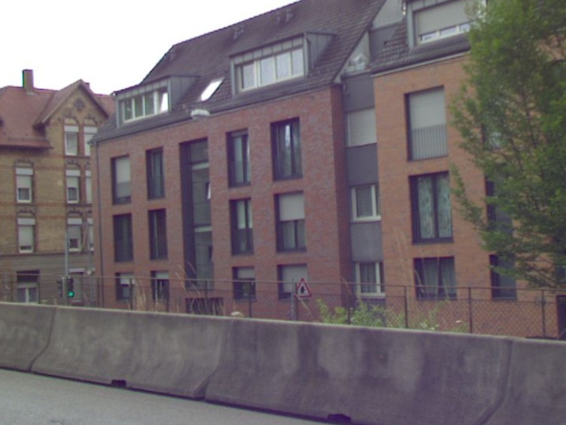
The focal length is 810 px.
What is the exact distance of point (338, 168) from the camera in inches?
1175

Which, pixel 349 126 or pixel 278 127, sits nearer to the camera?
pixel 349 126

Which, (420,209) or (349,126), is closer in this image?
(420,209)

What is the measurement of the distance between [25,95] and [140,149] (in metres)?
21.7

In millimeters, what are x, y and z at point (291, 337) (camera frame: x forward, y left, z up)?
(31157, -314, -4682)

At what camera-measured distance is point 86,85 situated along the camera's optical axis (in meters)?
54.9

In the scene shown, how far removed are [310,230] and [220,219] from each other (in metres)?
5.09

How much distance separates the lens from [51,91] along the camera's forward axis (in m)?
57.7

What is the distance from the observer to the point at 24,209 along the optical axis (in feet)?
170

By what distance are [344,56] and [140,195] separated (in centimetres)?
1257

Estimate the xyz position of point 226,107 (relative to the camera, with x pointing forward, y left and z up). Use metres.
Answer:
(33.77, 2.40, 4.25)

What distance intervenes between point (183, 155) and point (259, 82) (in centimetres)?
515

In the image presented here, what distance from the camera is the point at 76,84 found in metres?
54.6

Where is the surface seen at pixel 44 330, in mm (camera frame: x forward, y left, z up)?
(10013, 2977, -1429)

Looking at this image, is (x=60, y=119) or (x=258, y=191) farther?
(x=60, y=119)

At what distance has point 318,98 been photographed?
3018 centimetres

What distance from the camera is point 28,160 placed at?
52.4 m

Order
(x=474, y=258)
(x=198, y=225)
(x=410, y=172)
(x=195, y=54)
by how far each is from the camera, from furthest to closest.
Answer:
(x=195, y=54), (x=198, y=225), (x=410, y=172), (x=474, y=258)

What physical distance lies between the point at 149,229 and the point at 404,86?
50.0 ft

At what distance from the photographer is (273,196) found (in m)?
31.9

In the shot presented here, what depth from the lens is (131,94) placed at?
3965 centimetres

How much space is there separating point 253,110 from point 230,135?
1.87m

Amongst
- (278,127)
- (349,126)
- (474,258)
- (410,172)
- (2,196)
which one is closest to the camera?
(474,258)
